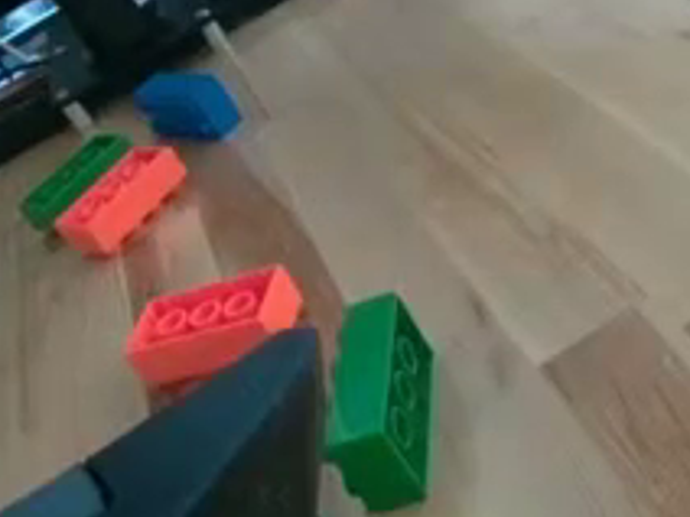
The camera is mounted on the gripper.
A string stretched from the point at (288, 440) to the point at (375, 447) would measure 8.9 inches.
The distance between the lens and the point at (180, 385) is 17.1 inches.
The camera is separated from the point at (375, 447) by 12.4 inches.
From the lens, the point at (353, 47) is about 24.6 inches away.
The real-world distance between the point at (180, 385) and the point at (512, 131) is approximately 7.0 inches.
